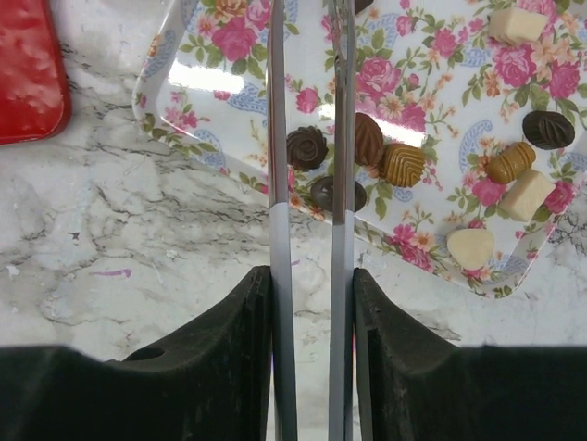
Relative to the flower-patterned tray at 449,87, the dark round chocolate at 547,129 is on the right in the image.
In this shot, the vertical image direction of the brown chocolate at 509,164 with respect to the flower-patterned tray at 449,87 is down.
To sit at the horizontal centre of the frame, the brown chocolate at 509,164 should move left.
